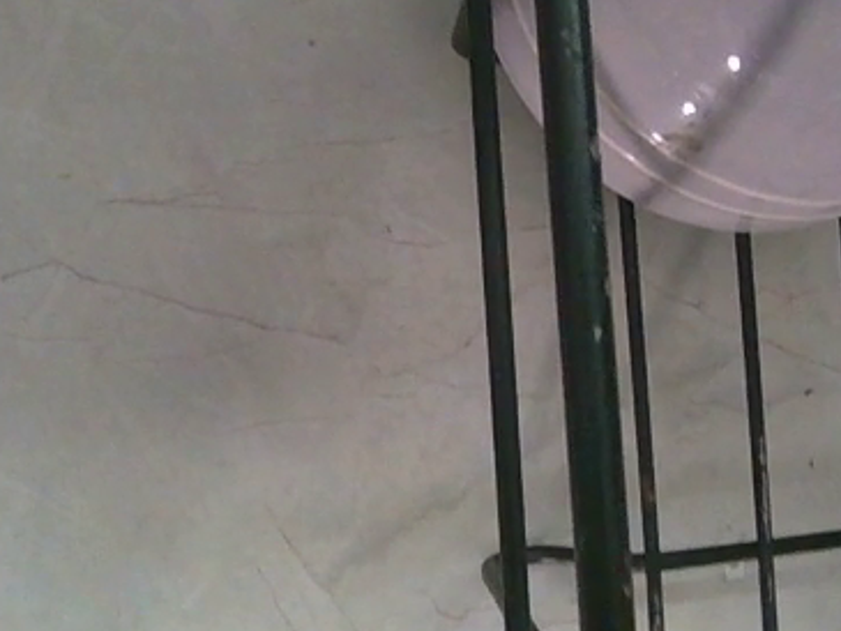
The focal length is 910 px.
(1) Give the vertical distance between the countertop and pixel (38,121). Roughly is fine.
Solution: 0 cm.
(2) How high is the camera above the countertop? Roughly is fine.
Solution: 19 cm.
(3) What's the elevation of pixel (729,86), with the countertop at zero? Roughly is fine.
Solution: 7 cm.
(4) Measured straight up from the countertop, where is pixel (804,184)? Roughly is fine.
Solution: 6 cm.
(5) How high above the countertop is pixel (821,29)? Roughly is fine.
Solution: 8 cm.
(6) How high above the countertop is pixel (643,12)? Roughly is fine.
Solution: 7 cm.
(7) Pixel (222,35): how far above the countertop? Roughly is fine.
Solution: 0 cm.
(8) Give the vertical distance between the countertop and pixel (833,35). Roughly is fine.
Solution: 8 cm.
